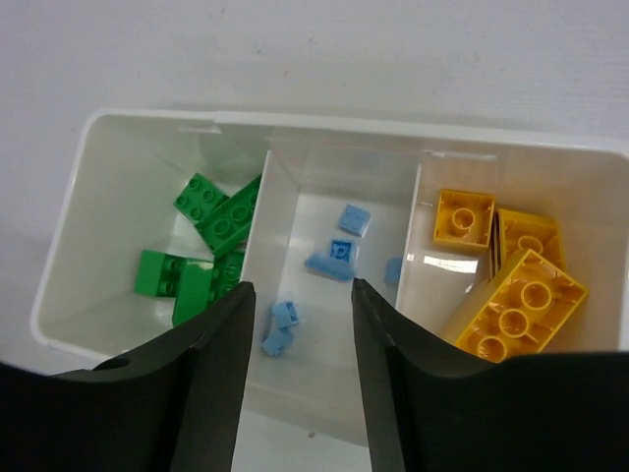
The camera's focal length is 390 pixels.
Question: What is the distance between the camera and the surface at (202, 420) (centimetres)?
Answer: 8 cm

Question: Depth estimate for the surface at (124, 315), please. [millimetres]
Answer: 272 mm

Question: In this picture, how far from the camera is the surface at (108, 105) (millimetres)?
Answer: 353 mm

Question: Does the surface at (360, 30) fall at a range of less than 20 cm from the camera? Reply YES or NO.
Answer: NO

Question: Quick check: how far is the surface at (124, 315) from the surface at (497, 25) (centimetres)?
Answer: 33 cm

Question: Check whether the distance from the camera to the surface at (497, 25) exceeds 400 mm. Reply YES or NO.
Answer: NO

